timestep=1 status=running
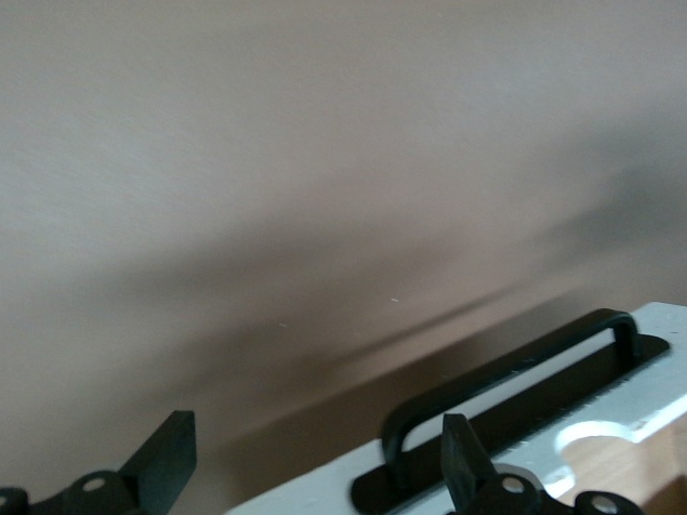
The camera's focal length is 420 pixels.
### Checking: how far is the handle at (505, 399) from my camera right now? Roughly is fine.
~9 inches

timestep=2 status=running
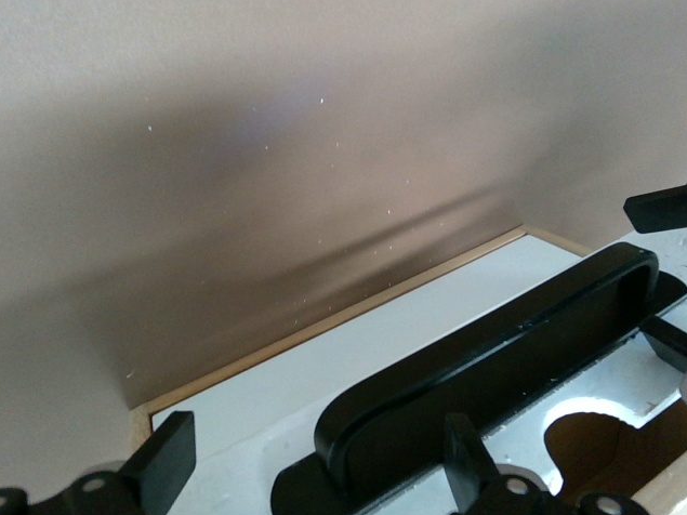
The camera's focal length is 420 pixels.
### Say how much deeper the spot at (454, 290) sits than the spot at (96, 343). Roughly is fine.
~3 inches

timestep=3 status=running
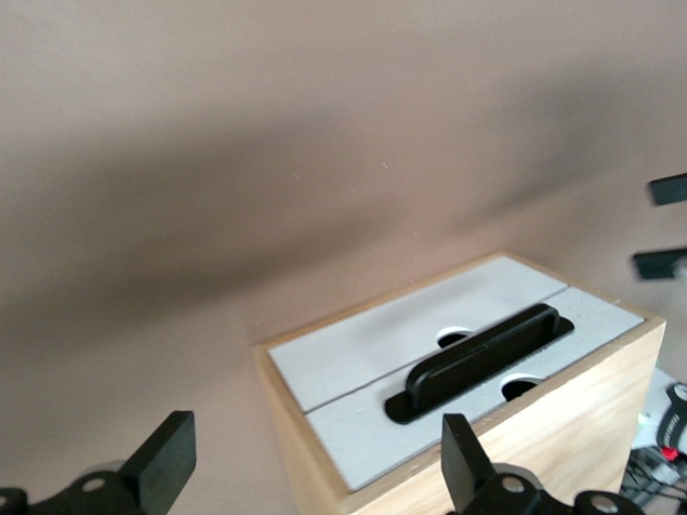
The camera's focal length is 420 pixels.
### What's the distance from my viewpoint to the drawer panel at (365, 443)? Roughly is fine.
~12 inches

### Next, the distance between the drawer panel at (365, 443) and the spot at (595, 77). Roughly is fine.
~21 inches

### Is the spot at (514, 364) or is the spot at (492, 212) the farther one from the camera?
The spot at (492, 212)

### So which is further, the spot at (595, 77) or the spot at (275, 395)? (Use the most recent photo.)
The spot at (595, 77)

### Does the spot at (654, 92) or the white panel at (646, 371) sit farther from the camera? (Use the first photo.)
The spot at (654, 92)

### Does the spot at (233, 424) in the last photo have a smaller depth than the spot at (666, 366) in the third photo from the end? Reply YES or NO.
NO

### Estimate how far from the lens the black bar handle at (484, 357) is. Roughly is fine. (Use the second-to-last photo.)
~6 inches

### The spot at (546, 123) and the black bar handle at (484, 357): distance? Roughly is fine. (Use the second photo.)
~10 inches

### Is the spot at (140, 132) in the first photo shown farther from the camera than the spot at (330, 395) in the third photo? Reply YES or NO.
NO

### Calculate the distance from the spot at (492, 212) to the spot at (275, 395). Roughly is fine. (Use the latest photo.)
~13 inches

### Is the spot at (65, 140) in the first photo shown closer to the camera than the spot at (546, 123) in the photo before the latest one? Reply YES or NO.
YES

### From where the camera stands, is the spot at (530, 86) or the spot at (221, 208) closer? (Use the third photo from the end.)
The spot at (221, 208)

